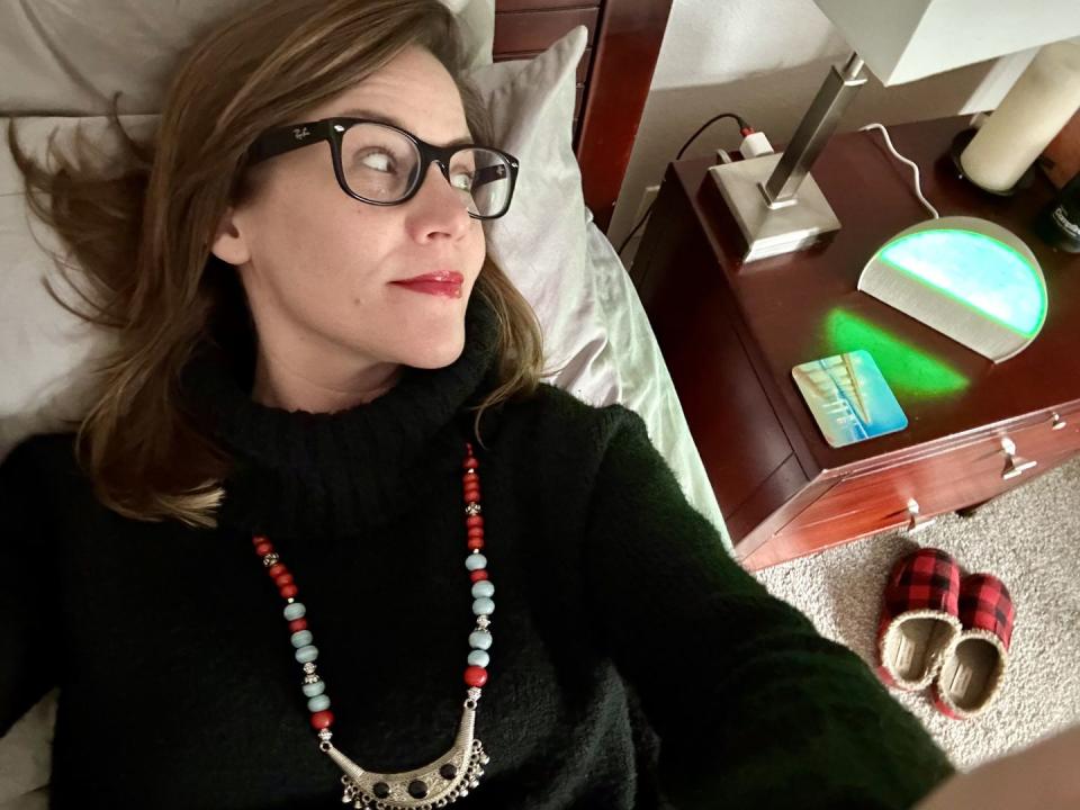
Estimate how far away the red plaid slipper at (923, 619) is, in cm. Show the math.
Edges: (933, 547), (908, 692)
Actual size across the view: about 28.6 cm
Apparent size = sqrt((933 - 908)^2 + (692 - 547)^2) = 147 px
Focal length: about 760 px
Distance = focal length * actual size / apparent size = 760 * 28.6 / 147 = 147.9 cm
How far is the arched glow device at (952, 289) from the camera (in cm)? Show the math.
Edges: (882, 244), (1042, 329)
Actual size across the view: about 24.6 cm
Apparent size = sqrt((1042 - 882)^2 + (329 - 244)^2) = 181 px
Distance = focal length * actual size / apparent size = 760 * 24.6 / 181 = 103.3 cm
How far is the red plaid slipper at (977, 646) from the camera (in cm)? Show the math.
Edges: (996, 576), (957, 719)
Actual size across the view: about 29.0 cm
Apparent size = sqrt((996 - 957)^2 + (719 - 576)^2) = 148 px
Distance = focal length * actual size / apparent size = 760 * 29.0 / 148 = 148.9 cm
